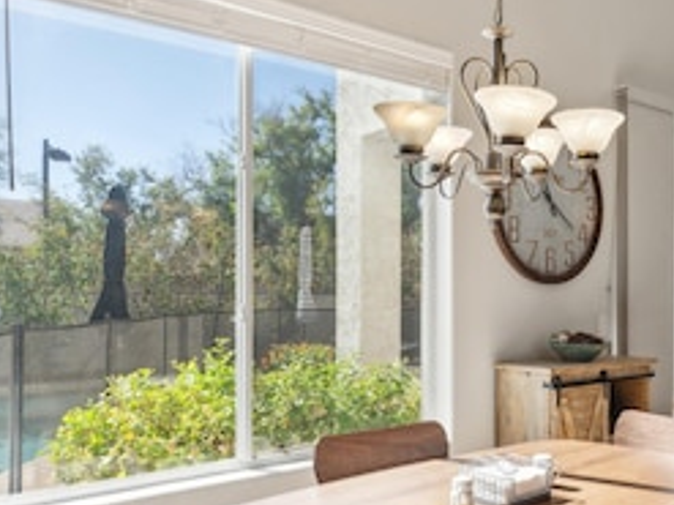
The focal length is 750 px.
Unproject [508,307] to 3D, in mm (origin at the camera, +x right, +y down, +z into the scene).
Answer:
(823, 261, 3471)

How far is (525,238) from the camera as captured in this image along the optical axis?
3.54 m

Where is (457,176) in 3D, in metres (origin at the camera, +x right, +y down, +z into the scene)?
(0.54, -0.33, 3.28)

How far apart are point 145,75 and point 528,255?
5.98 feet

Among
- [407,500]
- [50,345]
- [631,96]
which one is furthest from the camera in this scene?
[631,96]

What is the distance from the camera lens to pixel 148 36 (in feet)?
9.10

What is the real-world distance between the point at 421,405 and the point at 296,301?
2.49ft

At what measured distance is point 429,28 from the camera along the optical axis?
10.7 ft

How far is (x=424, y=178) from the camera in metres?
3.26

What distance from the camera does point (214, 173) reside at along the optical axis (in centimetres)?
287

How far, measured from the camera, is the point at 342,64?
303cm

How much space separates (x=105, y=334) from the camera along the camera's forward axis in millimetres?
2656

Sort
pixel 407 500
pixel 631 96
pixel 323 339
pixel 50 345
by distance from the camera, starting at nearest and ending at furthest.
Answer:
1. pixel 407 500
2. pixel 50 345
3. pixel 323 339
4. pixel 631 96

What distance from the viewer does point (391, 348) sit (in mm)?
3225

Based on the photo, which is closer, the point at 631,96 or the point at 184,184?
the point at 184,184

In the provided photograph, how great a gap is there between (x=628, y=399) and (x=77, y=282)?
96.6 inches

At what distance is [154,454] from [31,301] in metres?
0.64

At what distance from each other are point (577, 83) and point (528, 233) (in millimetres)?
880

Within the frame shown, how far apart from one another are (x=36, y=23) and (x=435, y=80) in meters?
1.47

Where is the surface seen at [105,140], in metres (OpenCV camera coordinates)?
(-0.71, -0.35, 2.70)

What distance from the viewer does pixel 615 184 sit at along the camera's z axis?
13.0 feet
